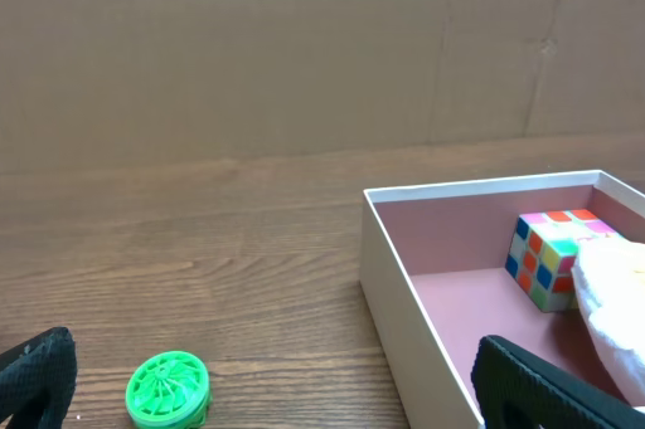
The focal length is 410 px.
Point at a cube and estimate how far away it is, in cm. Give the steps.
Location: (551, 232)
Opposite edges: (527, 294), (579, 209)
Size in the image = sqrt((579 - 527)**2 + (294 - 209)**2) = 100 px
Real size ~ 8.1 cm
Distance from the camera = focal length * real size / size in the image = 410 * 8.1 / 100 = 33.2 cm
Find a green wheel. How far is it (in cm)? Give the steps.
Location: (168, 395)
Opposite edges: (126, 390), (209, 390)
Size in the image = 209 - 126 = 83 px
Real size ~ 5.3 cm
Distance from the camera = focal length * real size / size in the image = 410 * 5.3 / 83 = 26.2 cm
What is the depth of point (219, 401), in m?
0.27
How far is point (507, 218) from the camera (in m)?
0.33
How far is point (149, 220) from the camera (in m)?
0.47
